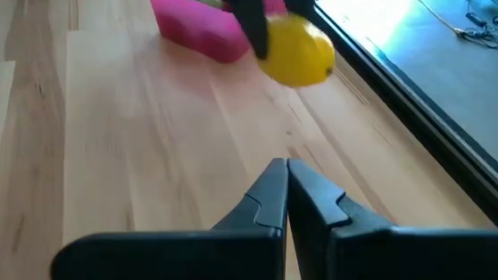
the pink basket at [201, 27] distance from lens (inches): 12.3
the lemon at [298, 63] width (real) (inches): 1.9
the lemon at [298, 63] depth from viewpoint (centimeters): 20.7
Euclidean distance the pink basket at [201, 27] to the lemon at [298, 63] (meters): 0.153
